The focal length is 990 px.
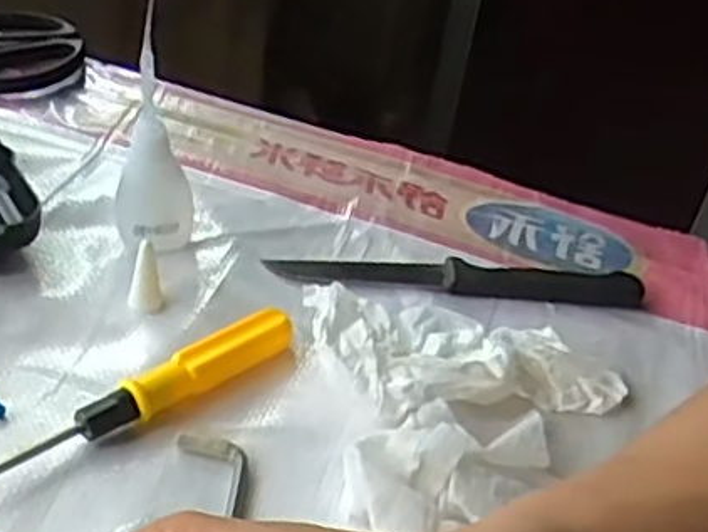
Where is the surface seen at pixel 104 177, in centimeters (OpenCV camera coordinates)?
(-13.1, -4.7, 51.1)

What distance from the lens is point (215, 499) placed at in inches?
14.17

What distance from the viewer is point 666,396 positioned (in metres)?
0.44

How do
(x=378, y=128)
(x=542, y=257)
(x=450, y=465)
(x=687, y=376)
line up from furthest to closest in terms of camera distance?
(x=378, y=128) → (x=542, y=257) → (x=687, y=376) → (x=450, y=465)

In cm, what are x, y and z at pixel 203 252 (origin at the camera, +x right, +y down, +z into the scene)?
(-7.1, -0.6, 46.5)

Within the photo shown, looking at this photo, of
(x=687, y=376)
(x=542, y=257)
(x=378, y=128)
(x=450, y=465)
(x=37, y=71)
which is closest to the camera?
(x=450, y=465)

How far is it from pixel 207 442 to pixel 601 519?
0.525 ft

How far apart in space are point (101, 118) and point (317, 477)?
10.74 inches

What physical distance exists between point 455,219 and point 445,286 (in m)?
0.06

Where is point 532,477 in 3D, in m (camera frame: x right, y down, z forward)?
(0.067, 0.079, 0.374)

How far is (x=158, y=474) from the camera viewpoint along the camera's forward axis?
1.174ft

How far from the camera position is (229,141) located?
1.802 feet

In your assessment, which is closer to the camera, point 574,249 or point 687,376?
point 687,376

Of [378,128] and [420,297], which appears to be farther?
[378,128]

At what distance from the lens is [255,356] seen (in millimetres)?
406

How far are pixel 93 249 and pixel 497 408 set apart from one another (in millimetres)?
199

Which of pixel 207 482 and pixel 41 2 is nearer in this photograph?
pixel 207 482

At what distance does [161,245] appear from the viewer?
0.46 metres

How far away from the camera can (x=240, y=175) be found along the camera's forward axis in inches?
20.72

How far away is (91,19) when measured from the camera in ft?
6.45

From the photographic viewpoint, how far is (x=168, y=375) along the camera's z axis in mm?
381

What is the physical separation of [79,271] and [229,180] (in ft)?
0.36

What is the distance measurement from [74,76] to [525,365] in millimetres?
322
